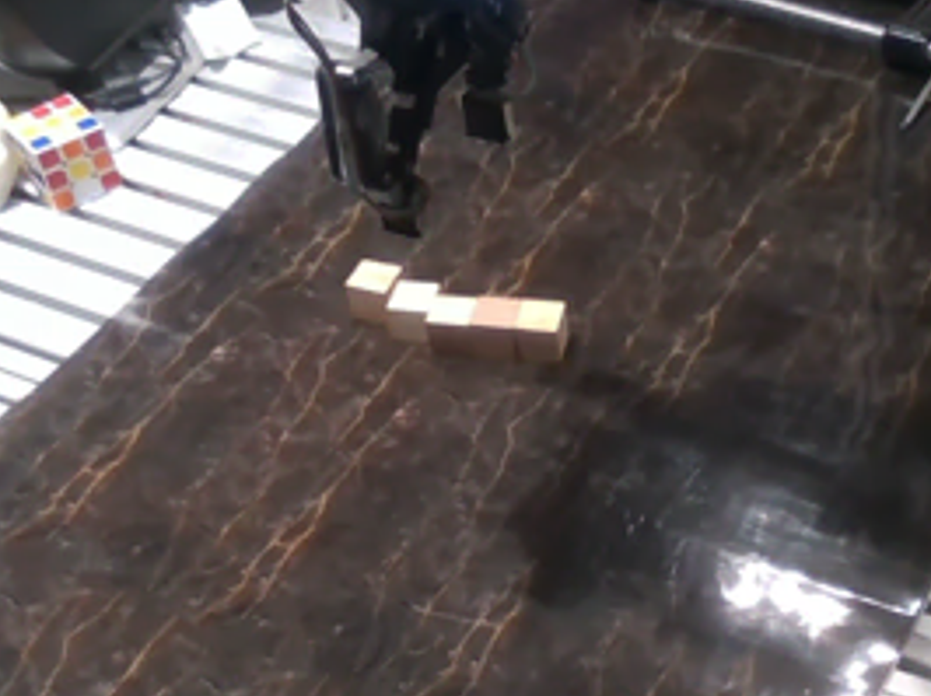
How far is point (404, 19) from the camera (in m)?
0.733
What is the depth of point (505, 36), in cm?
82.9
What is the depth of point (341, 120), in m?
0.735
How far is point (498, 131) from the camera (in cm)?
85.3
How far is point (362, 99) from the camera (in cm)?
72.2
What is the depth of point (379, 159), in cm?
74.8
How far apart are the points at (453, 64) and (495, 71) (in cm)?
4.8
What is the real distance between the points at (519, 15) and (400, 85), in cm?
10.0
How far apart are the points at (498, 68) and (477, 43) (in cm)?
3.6
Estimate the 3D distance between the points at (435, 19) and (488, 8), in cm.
8.3
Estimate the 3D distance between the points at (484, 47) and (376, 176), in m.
0.096
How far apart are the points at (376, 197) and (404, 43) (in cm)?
7.9
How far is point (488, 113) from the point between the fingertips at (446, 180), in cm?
4.5
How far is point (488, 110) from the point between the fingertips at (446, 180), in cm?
4.6
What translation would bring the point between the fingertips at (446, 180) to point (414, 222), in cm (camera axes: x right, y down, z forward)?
-1.1, 2.8, -3.6
